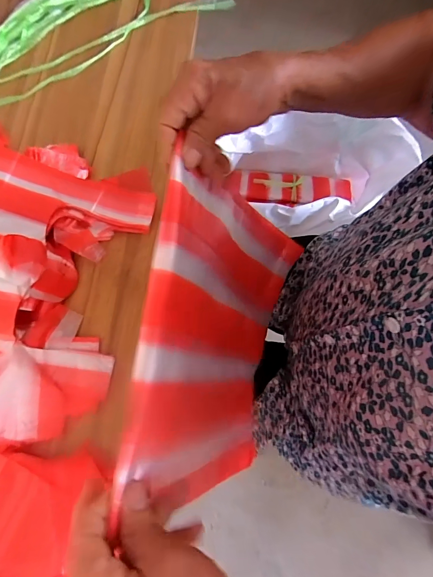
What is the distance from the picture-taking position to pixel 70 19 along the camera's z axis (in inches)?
23.64

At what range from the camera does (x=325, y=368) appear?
1.199 ft

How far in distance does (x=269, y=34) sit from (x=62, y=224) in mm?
1280

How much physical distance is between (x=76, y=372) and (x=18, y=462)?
0.12 metres

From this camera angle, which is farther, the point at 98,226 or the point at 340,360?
the point at 98,226

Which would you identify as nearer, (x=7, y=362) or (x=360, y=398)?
(x=360, y=398)

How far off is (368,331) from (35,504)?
406mm

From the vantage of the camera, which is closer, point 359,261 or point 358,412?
point 358,412

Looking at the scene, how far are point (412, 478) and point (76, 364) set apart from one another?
38.0 cm

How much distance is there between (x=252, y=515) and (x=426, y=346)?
0.71m

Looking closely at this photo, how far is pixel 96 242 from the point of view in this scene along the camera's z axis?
489 mm

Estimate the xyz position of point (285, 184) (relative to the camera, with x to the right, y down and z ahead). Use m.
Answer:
(0.166, -0.252, 0.807)

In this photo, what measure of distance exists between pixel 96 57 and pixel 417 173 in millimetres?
562

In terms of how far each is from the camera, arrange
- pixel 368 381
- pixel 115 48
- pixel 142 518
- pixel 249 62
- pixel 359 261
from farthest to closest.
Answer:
pixel 115 48, pixel 359 261, pixel 368 381, pixel 249 62, pixel 142 518

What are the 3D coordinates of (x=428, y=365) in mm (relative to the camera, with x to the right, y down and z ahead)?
(156, 56, 246)

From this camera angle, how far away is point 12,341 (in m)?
0.41

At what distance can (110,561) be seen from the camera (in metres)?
0.18

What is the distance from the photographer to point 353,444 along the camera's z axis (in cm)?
31.6

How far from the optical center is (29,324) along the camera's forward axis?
1.449 feet

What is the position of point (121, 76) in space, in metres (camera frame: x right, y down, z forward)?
(-0.171, -0.383, 0.603)

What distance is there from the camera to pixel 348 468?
1.193 feet

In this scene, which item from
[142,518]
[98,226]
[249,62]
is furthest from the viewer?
[98,226]

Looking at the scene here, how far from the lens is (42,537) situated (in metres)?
0.36
